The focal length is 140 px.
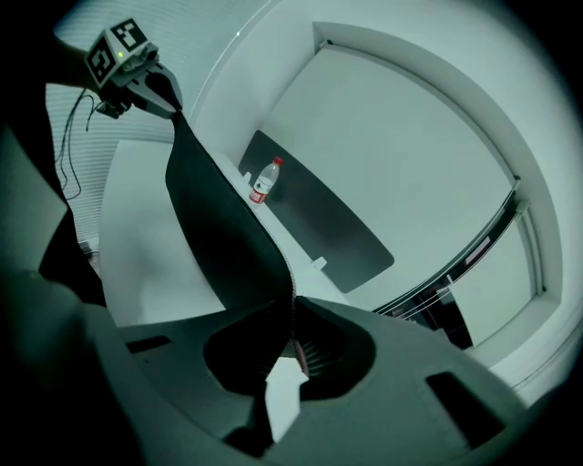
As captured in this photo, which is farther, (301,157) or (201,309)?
(301,157)

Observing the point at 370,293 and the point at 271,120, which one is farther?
the point at 271,120

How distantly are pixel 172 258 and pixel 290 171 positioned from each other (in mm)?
494

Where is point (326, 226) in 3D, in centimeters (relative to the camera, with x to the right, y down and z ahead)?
(12.8, -0.6, 49.7)

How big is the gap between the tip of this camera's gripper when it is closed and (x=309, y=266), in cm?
44.4

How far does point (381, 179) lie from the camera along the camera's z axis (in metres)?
0.52

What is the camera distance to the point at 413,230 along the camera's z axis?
1.596ft

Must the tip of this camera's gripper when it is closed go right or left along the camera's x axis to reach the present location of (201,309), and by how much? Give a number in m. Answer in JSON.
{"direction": "left", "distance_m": 0.173}

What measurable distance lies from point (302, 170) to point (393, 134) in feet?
1.48

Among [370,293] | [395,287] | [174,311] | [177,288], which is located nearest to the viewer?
[174,311]

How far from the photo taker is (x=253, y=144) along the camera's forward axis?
24.30 inches

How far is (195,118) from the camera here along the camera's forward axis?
53.0cm

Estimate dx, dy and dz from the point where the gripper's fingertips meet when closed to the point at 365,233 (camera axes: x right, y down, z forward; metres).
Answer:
(0.253, -0.034, 0.318)

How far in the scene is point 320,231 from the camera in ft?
1.69

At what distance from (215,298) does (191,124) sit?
0.86 metres

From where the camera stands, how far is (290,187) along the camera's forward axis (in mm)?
553

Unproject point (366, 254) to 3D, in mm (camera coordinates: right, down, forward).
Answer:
(256, 91, 432)

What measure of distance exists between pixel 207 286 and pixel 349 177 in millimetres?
674

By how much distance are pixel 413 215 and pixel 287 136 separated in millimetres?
767

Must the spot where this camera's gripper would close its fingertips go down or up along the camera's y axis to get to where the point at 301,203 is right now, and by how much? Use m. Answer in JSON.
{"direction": "up", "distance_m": 0.151}

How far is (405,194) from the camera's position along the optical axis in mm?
481

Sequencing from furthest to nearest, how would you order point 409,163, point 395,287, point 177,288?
point 395,287 > point 409,163 > point 177,288

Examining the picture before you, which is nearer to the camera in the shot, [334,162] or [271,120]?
[334,162]

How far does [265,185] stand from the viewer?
0.50 m

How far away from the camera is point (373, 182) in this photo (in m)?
0.54

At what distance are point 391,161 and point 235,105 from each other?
2.887ft

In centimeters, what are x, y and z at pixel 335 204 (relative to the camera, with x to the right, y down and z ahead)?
(15.4, -8.3, 46.5)
